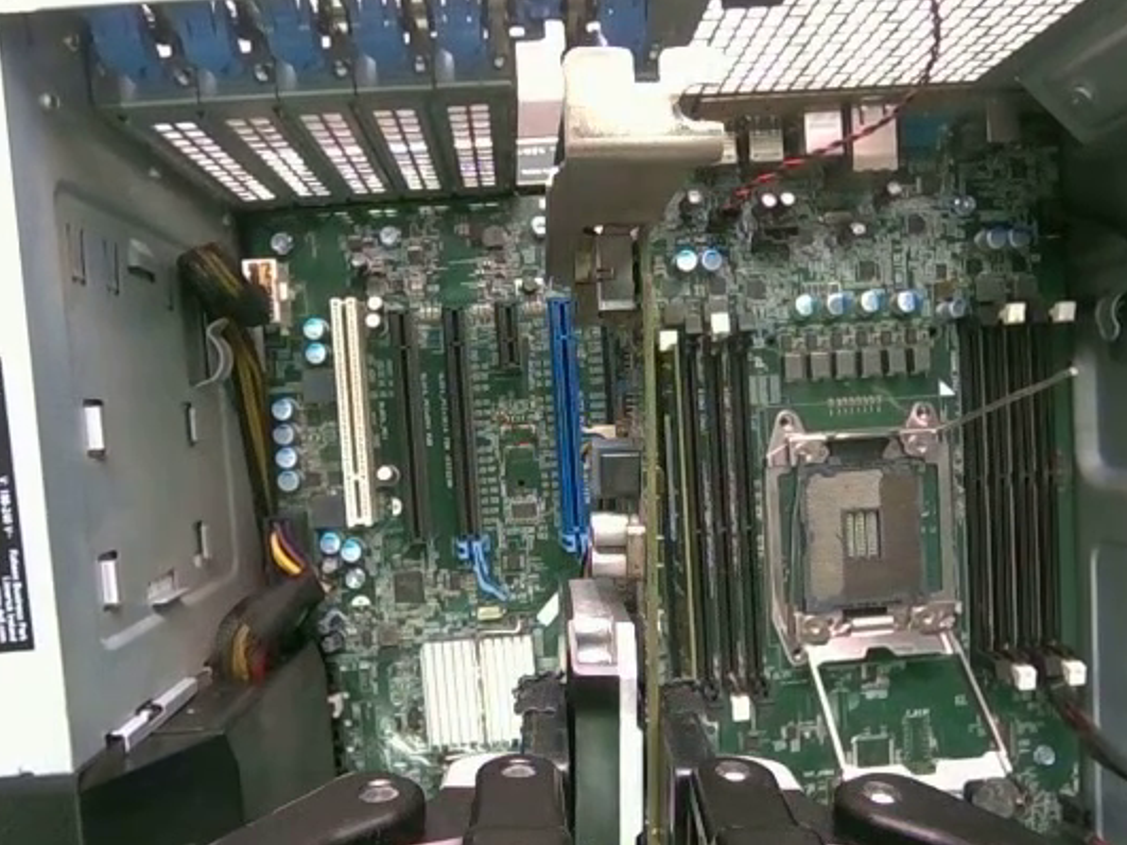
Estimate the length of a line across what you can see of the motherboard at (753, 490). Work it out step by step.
Actual span ≈ 31.2 cm
Opposite edges: (286, 520), (1068, 470)
Apparent span = √((1068 - 286)² + (520 - 470)²) = 784 px
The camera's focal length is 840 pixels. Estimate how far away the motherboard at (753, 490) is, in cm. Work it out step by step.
Distance from the camera = focal length · actual span / apparent span = 840 · 31.2 / 784 = 33.4 cm
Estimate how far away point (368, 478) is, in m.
0.32
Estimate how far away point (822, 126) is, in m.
0.30
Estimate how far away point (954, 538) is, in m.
0.34
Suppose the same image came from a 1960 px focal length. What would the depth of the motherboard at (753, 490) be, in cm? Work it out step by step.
Distance from the camera = focal length · actual span / apparent span = 1960 · 31.2 / 784 = 78.0 cm
